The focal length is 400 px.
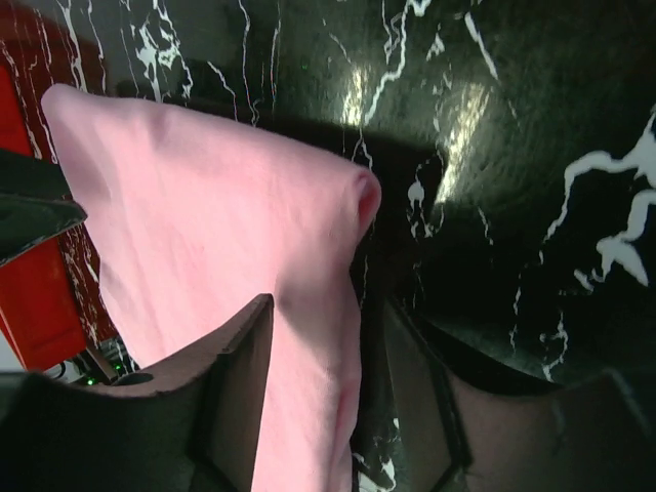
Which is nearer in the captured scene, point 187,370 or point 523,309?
point 187,370

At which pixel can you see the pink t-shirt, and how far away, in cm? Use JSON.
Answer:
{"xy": [205, 226], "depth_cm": 17.1}

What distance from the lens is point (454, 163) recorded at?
11.6 cm

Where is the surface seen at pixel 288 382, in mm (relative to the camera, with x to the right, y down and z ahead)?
(-18, 54, 164)

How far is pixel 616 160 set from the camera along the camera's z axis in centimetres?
9.0

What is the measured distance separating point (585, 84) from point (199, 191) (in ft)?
0.44

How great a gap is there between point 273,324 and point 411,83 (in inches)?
3.72

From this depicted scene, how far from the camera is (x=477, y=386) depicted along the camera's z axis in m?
0.07

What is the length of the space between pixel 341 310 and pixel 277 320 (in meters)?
0.03

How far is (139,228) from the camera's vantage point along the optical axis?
0.733 feet

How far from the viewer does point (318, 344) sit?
143 mm

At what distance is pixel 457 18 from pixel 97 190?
0.23 meters

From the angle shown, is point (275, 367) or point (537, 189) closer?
point (537, 189)

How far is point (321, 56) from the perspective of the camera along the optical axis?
0.13m

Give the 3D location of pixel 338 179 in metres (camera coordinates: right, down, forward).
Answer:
(0.002, -0.020, 0.113)

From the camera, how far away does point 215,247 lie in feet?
0.56

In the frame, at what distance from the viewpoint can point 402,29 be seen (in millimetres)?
112
